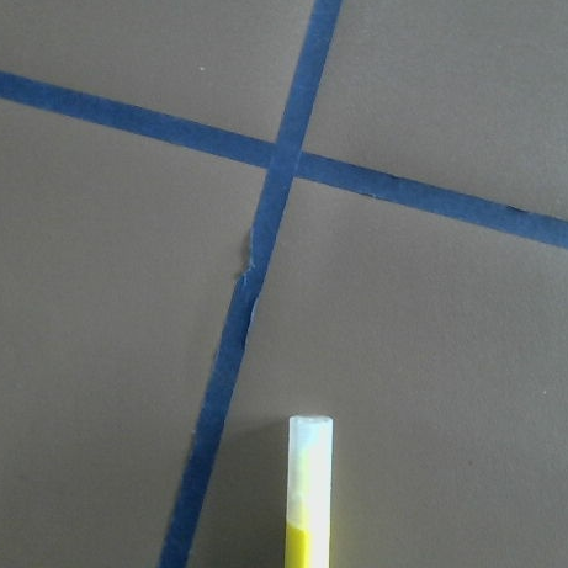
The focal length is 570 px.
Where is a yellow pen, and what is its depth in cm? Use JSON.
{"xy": [309, 431], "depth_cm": 20.6}
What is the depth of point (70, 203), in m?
0.22
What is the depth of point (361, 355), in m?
0.21
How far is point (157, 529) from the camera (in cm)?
21.1
